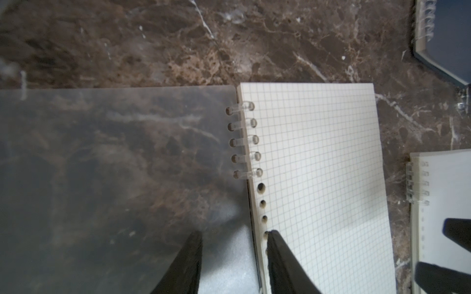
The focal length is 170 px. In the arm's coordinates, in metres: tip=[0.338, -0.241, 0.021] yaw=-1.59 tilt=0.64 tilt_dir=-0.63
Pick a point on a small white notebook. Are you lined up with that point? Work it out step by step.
Small white notebook: at (316, 178)
Spot straight below the gripper: (227, 230)
Offset right in the image ≈ 0.074 m
Offset up in the image ≈ 0.027 m
Image right, in the arm's axes = (cos(yaw), sin(yaw)) = (cos(-1.59), sin(-1.59)) = (-0.019, -1.000)
Image up, in the arm's axes = (-sin(yaw), cos(yaw)) = (1.000, -0.019)
Move = offset right × image right + offset up × image up = 0.074 × (-0.019, -1.000) + 0.027 × (1.000, -0.019) = (0.026, -0.075) m
Target = tip + move = (0.338, -0.241) + (0.026, -0.075) = (0.364, -0.316) m
Distance to move = √(0.026² + (-0.075)²) = 0.079 m
Lined up (within 0.02 m)? 0.079 ≥ 0.02, so no
